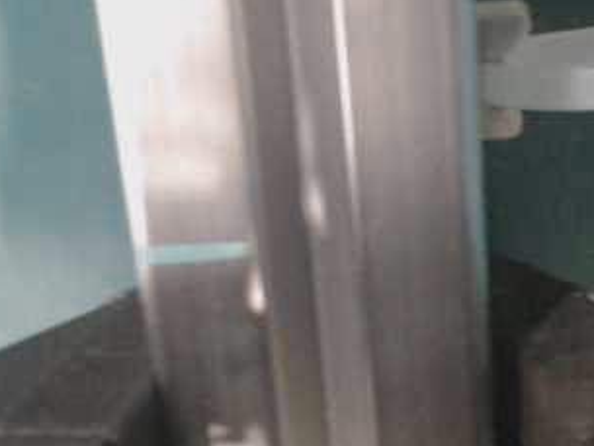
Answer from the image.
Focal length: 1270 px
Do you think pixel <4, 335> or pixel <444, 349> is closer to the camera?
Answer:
pixel <444, 349>
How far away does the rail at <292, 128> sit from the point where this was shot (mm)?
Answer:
111 mm
